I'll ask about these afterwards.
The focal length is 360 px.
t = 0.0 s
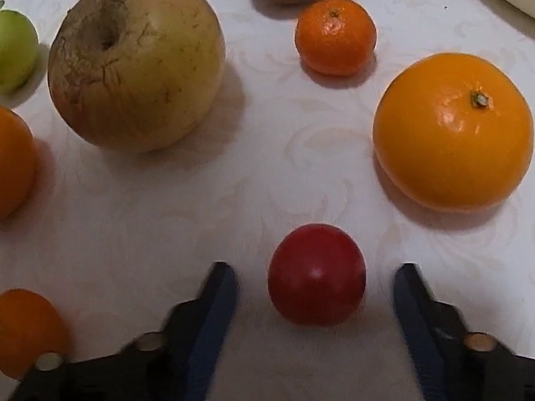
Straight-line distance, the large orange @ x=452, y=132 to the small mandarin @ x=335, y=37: 6.7 centimeters.
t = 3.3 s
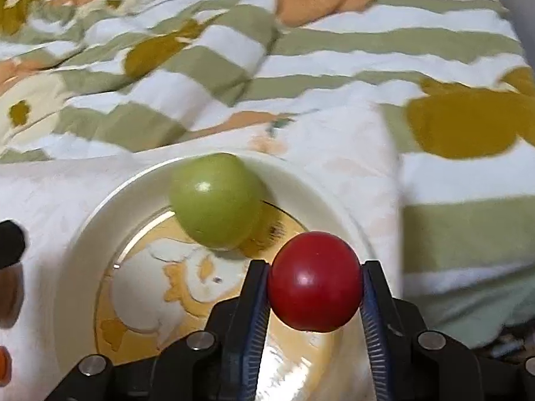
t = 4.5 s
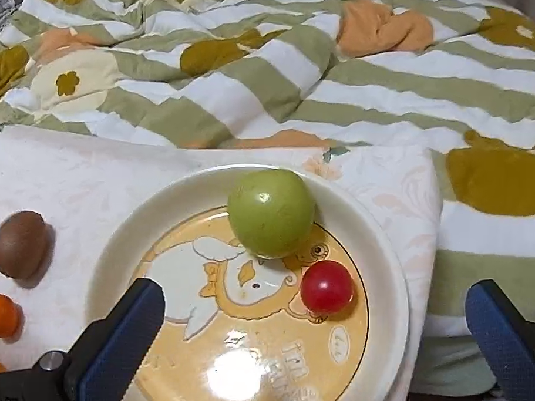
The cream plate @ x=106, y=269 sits 21.0 centimeters from the camera.
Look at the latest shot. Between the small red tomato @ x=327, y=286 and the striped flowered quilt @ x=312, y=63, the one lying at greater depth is the striped flowered quilt.
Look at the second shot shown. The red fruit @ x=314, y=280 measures 3.0 centimeters across.
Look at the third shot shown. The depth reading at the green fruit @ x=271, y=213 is 20.7 centimeters.
